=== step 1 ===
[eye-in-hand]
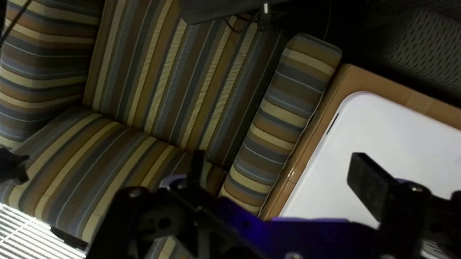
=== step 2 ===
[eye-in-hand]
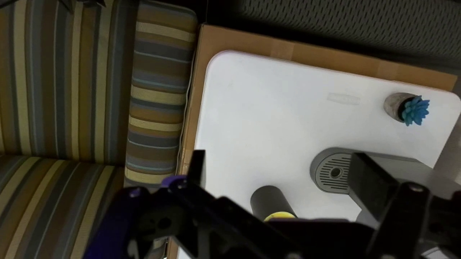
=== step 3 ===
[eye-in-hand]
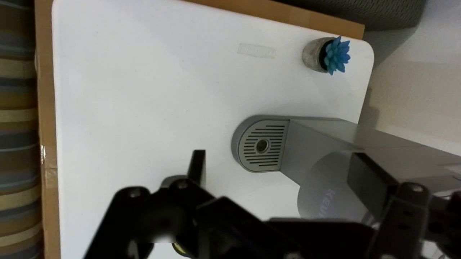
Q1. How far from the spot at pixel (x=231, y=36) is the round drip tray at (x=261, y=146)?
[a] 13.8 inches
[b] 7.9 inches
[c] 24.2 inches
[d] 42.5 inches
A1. [b]

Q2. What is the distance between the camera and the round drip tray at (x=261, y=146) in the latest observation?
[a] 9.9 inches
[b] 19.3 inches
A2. [b]

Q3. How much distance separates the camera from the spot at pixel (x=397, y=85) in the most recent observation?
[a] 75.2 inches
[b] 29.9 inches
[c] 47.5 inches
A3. [b]

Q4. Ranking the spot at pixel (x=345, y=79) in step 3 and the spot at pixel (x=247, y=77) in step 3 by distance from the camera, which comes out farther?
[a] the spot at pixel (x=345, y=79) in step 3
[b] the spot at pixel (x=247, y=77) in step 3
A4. [a]

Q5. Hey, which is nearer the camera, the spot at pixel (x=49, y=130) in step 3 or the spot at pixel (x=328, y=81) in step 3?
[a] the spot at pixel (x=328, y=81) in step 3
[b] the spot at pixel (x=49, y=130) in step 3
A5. [b]

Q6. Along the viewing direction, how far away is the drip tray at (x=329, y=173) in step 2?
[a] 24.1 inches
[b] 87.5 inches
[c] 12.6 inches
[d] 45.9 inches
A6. [a]

